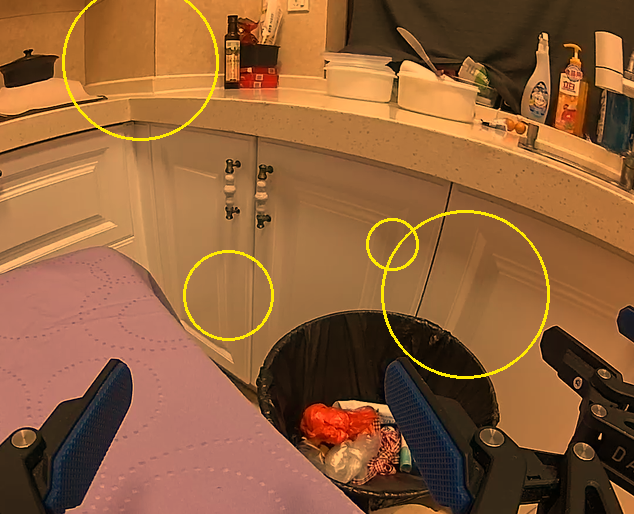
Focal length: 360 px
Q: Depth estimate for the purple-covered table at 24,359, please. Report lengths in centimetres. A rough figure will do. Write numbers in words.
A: Twenty-three centimetres
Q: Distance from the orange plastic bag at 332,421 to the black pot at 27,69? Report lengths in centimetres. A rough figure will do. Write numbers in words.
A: One hundred eight centimetres
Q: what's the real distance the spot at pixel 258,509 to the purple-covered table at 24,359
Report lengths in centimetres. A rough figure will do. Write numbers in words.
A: Twenty-four centimetres
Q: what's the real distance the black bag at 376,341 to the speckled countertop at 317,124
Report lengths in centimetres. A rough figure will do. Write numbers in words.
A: Thirty-two centimetres
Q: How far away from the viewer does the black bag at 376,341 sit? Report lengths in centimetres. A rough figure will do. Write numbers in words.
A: Forty-nine centimetres
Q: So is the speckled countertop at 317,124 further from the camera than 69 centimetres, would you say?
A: No
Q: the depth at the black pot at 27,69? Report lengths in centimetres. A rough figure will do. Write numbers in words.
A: Sixty-four centimetres
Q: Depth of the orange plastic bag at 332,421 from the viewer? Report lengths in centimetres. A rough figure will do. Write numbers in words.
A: Forty-one centimetres
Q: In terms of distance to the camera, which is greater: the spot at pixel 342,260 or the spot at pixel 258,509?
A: The spot at pixel 342,260
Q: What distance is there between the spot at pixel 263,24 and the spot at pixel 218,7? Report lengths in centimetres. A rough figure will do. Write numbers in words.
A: Sixteen centimetres
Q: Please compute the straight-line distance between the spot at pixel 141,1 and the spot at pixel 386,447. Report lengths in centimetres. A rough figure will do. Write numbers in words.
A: One hundred nineteen centimetres
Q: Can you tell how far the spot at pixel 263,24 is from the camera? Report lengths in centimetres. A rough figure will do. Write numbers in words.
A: Ninety-eight centimetres
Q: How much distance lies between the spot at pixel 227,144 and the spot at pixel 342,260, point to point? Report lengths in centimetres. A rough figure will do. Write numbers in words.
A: Thirty centimetres
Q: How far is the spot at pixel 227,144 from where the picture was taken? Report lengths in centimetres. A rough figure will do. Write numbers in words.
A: Sixty-four centimetres
